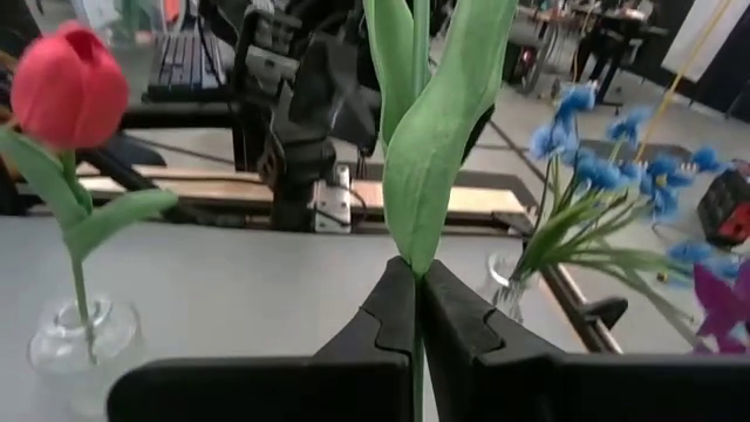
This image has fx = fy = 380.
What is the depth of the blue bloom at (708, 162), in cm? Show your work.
Physical size ~ 2.1 cm
Opposite edges: (697, 151), (717, 171)
Size in pixels = sqrt((717 - 697)**2 + (171 - 151)**2) = 28 px
Distance from the camera = focal length * physical size / size in pixels = 380 * 2.1 / 28 = 28.5 cm
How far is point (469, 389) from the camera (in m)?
0.062
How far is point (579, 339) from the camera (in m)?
0.466
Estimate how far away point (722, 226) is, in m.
2.511
